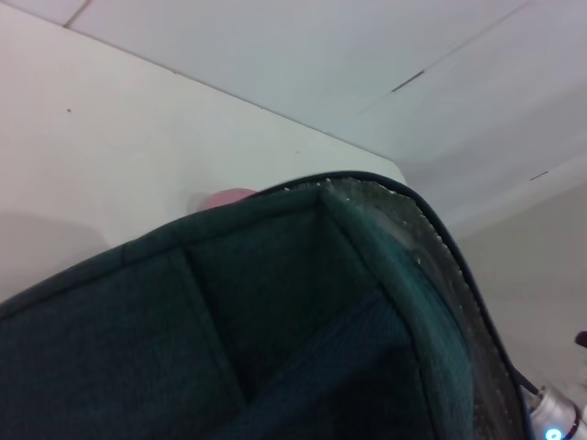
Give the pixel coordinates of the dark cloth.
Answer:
(230, 348)

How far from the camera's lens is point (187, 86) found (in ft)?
1.755

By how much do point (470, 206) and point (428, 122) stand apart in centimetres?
59.5

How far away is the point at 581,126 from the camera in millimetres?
1027

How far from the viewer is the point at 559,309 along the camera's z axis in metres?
1.563

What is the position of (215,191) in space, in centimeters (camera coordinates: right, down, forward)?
(-6.4, -2.8, 50.2)

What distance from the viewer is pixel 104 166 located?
0.406 metres

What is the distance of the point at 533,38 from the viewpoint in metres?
0.662

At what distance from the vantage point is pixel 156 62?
506 mm

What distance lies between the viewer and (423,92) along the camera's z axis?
0.708 m

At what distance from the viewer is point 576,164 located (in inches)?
50.05

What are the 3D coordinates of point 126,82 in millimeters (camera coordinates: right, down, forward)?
(-134, -117, 468)

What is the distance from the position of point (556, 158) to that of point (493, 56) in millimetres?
586

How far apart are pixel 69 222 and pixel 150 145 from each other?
12.0 cm

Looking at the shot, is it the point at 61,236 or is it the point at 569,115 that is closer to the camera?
the point at 61,236

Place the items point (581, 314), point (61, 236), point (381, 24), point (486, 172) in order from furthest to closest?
point (581, 314) > point (486, 172) > point (381, 24) > point (61, 236)

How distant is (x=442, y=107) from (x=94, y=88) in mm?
493
